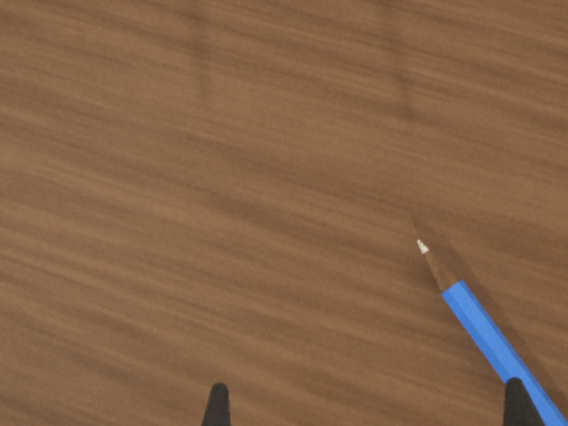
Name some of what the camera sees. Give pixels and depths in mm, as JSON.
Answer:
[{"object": "pencil", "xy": [556, 422], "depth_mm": 186}]

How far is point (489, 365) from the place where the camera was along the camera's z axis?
0.199m

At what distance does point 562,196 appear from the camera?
0.686ft

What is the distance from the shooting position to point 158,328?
0.214 meters

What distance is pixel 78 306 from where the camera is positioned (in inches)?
8.63

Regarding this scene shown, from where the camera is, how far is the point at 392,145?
220mm

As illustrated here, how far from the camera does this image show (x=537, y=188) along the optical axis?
0.211 meters
